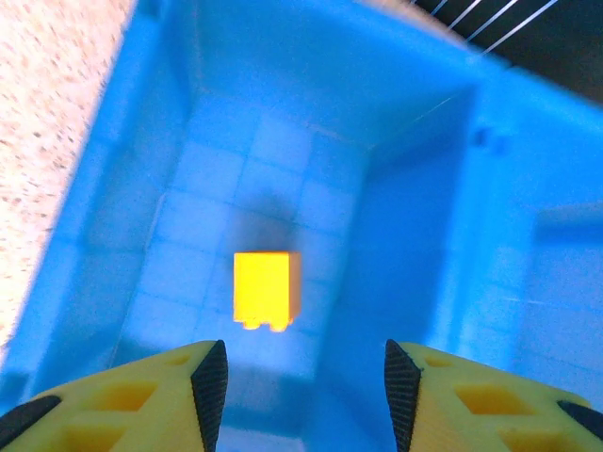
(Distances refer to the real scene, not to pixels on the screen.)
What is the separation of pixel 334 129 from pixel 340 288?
0.350 ft

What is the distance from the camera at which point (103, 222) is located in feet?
0.441

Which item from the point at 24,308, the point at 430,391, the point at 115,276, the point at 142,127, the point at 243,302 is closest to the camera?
the point at 430,391

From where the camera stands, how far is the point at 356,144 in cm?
25.5

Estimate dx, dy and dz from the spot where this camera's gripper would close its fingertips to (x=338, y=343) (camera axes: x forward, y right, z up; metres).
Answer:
(0.131, 0.022, -0.038)

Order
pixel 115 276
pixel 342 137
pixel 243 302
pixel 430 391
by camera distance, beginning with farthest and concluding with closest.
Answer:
pixel 342 137
pixel 243 302
pixel 115 276
pixel 430 391

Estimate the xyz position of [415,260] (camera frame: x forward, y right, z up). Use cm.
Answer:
(17.1, 5.3, -1.6)

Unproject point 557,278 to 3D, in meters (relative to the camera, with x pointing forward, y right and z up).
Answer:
(0.262, 0.185, -0.038)

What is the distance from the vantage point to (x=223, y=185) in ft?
0.773

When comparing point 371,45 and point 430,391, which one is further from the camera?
point 371,45

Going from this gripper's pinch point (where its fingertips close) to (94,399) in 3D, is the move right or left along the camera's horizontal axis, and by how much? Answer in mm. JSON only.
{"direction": "left", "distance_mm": 37}

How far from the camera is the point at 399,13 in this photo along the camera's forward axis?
28.2 centimetres

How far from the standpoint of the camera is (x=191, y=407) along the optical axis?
6.8 cm

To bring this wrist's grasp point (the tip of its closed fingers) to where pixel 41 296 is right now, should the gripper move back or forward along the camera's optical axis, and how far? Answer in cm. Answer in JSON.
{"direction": "forward", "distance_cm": 2.2}

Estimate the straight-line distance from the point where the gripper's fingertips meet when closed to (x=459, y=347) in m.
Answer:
0.085

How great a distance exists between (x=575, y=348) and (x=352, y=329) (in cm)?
15.0

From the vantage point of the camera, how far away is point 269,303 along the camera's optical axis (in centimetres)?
20.1

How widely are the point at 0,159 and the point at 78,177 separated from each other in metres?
0.137

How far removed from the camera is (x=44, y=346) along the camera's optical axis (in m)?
0.114

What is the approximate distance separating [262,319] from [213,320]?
1.71 inches

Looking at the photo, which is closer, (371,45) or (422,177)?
(371,45)

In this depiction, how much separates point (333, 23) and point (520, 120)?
0.346ft

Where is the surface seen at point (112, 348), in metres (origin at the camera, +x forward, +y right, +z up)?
(0.205, -0.107, -0.070)

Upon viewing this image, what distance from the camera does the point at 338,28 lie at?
15.6cm

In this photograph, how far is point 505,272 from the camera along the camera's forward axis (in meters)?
0.282

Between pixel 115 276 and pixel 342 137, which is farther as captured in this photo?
pixel 342 137

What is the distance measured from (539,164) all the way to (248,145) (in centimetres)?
17.9
